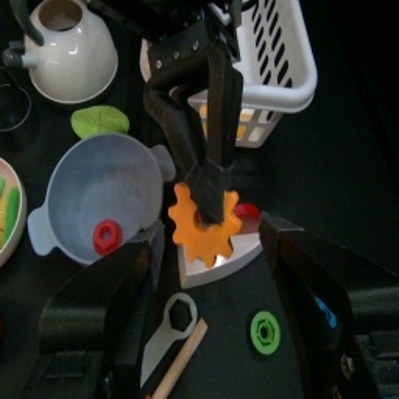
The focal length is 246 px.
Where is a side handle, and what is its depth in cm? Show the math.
Location: (43, 233)
Endpoints: (30, 234), (50, 228)
Apparent size = sqrt((50 - 30)^2 + (234 - 228)^2) = 21 px
Physical size ≈ 1.9 cm
Distance from the camera = focal length * physical size / apparent size = 246 * 1.9 / 21 = 22.3 cm
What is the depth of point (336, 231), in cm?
33.8
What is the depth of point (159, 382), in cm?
24.3
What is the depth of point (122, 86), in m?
0.37
